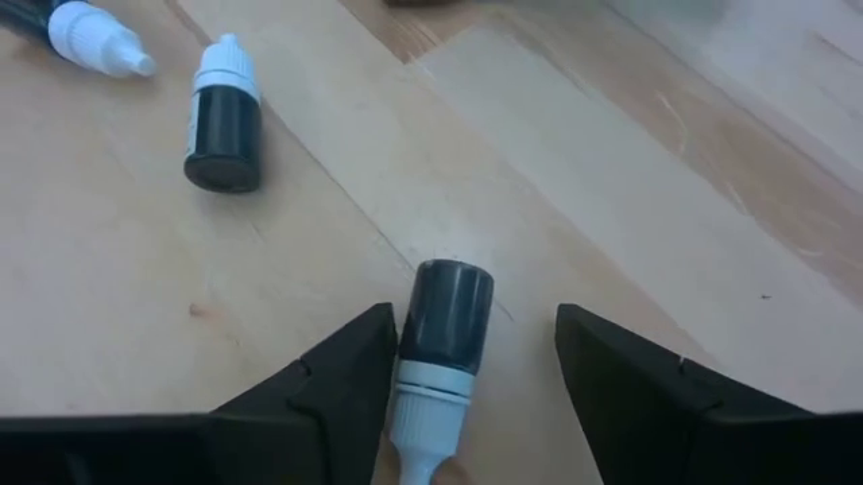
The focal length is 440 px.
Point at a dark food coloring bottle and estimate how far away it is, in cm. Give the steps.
Location: (223, 150)
Endpoints: (192, 113), (259, 113)
Size in pixels = 259 − 192 = 67 px
Physical size ≈ 1.6 cm
Distance = focal length × physical size ÷ size in pixels = 440 × 1.6 ÷ 67 = 10.5 cm
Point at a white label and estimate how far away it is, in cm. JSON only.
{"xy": [193, 115], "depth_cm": 11.0}
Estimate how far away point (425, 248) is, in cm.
11.7
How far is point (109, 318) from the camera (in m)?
0.105
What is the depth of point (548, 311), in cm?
11.2
